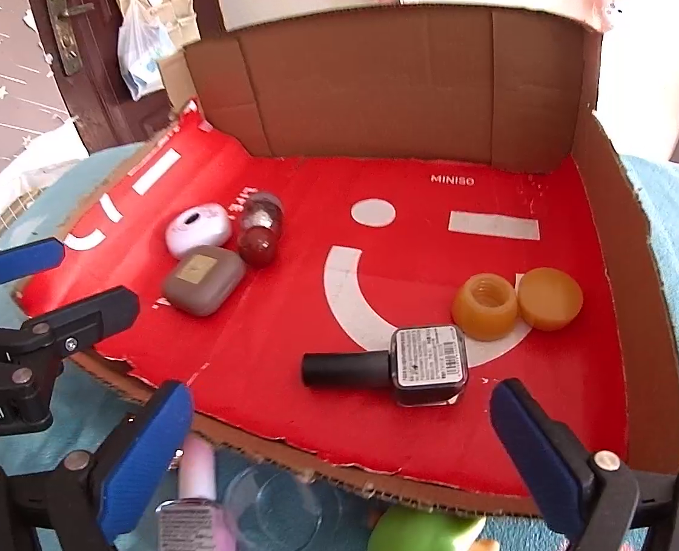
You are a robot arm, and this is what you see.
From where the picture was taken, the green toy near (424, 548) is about 9.7 centimeters away.
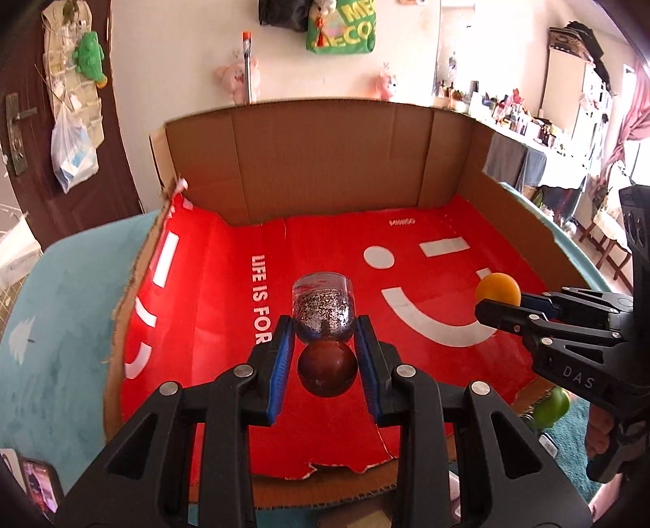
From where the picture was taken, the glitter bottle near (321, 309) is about 10.8 centimeters away.
